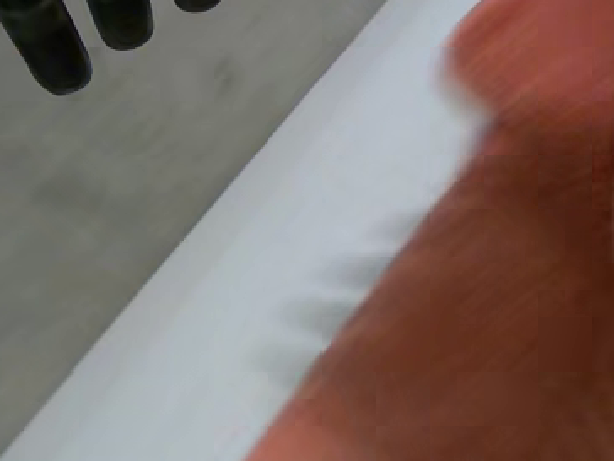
How far away does the surface at (159,162) sit from the point where this was shot?
The depth is 23.7 inches.
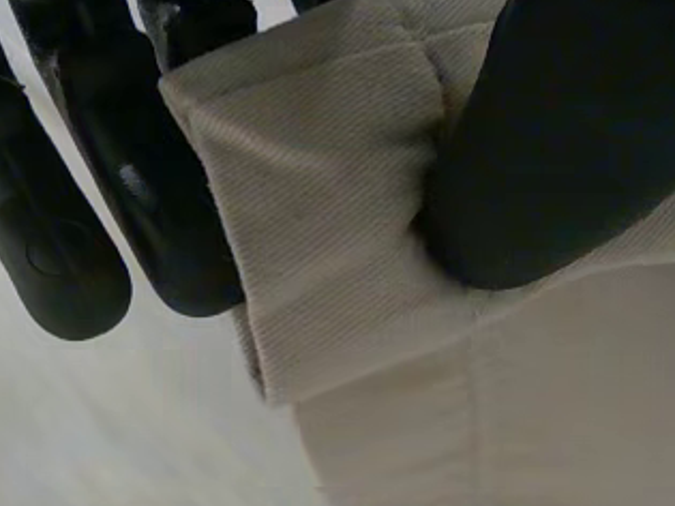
How far away does the surface at (129,408) sit from the point where this was shot?
The depth is 21.6 inches.
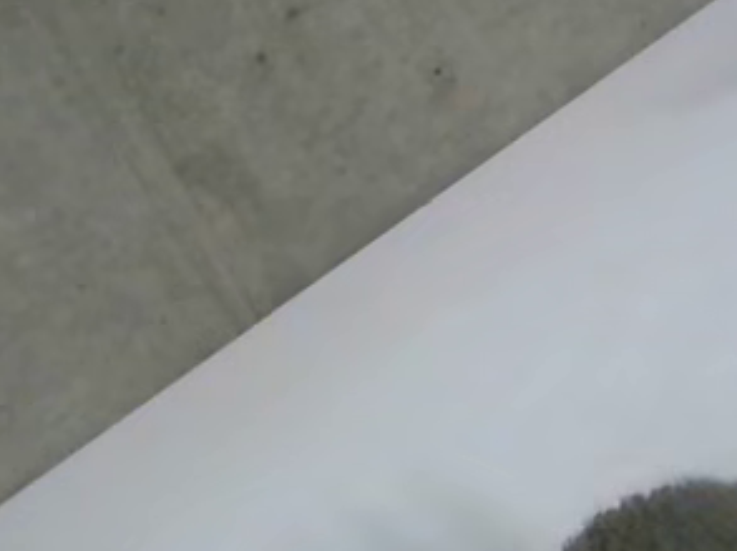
How far away does the surface at (127,152) sit from the point where this was shot?
The depth is 25.3 inches.
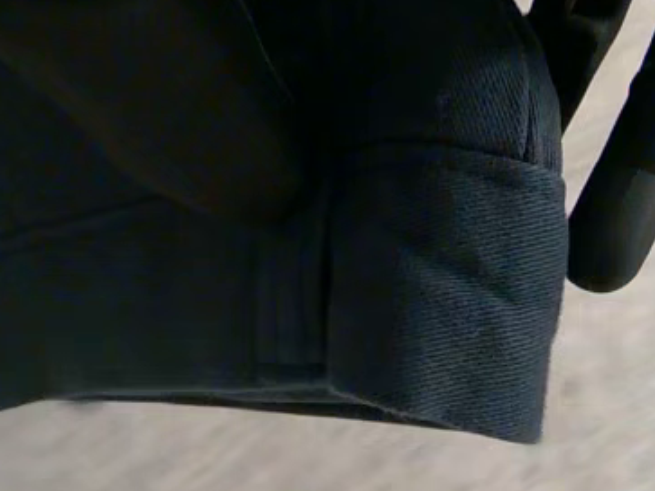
How far away does the surface at (224,448) sit from the point where this was shot?
The depth is 21.4 inches.
